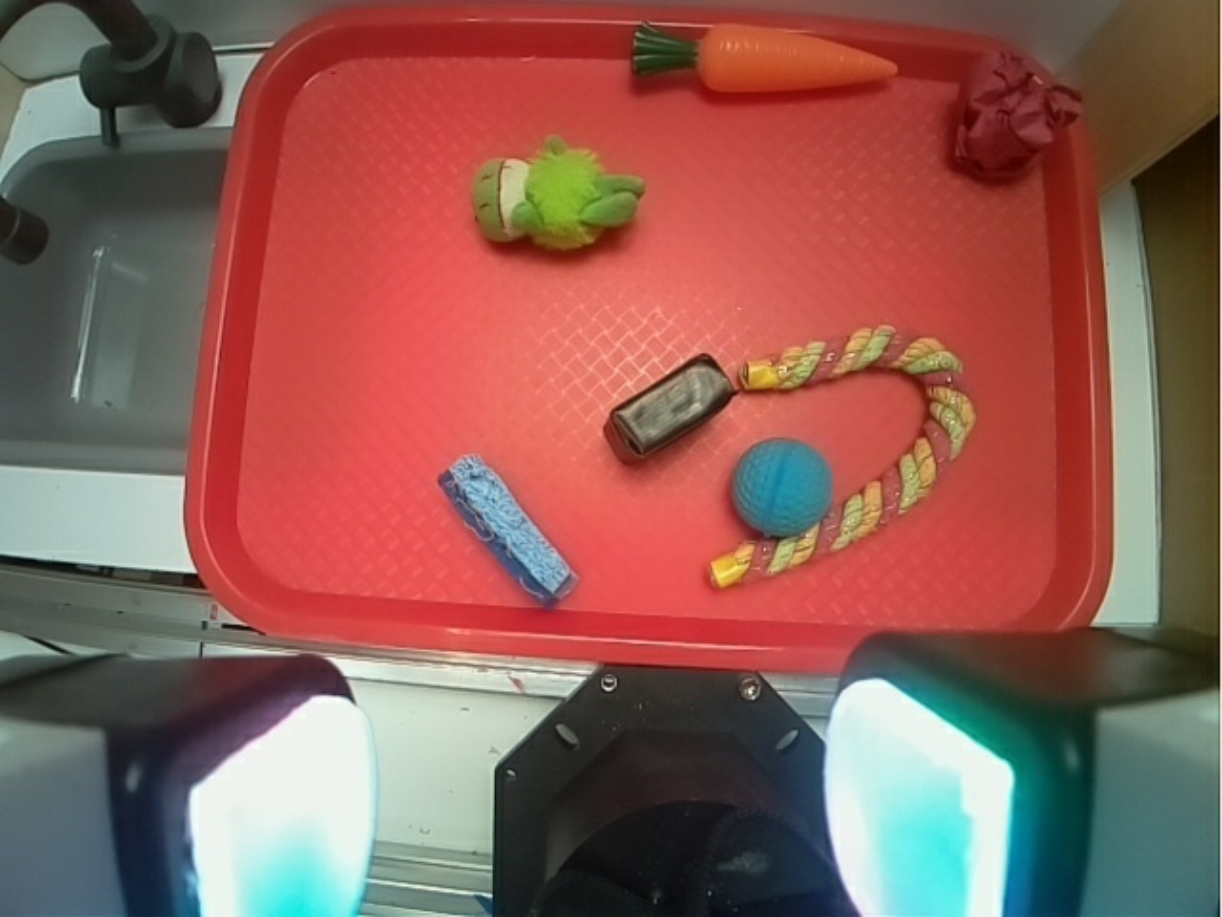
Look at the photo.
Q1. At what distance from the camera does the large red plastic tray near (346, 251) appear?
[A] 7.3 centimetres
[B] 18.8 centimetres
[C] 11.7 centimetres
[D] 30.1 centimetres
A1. [D]

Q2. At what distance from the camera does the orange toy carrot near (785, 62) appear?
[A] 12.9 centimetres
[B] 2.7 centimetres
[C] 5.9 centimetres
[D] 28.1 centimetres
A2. [D]

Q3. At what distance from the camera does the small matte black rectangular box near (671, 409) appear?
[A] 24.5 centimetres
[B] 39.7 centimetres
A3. [A]

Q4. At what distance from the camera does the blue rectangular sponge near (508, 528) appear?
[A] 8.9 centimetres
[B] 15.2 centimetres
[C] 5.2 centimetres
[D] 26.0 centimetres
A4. [D]

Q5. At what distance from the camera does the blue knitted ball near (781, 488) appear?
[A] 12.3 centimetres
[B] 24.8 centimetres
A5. [B]

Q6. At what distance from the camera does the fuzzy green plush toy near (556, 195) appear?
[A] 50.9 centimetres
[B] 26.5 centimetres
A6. [B]

